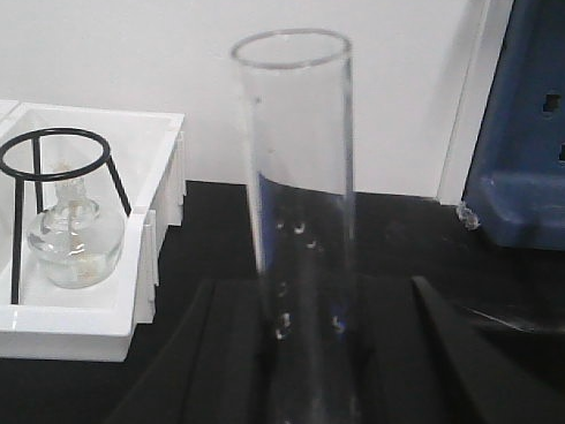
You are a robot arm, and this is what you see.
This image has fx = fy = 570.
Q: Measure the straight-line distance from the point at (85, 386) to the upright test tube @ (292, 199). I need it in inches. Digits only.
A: 15.2
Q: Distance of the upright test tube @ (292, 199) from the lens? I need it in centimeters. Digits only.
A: 9.6
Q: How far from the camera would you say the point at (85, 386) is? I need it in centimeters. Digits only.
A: 43.3
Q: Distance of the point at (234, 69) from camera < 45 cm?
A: No.
